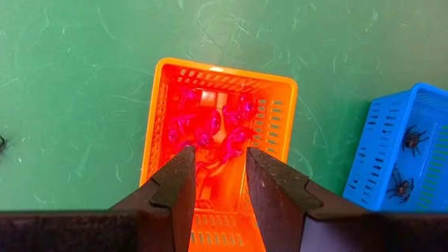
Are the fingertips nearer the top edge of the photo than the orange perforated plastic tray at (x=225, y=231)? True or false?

True.

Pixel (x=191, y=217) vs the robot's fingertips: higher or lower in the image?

Lower.

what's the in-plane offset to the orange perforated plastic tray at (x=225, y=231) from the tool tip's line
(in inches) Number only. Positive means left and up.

-0.5, -4.9

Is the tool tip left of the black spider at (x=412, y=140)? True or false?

True.

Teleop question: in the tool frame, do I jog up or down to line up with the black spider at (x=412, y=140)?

down

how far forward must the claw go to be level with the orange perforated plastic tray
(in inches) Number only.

3.3

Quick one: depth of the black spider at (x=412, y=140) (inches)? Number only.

11.1

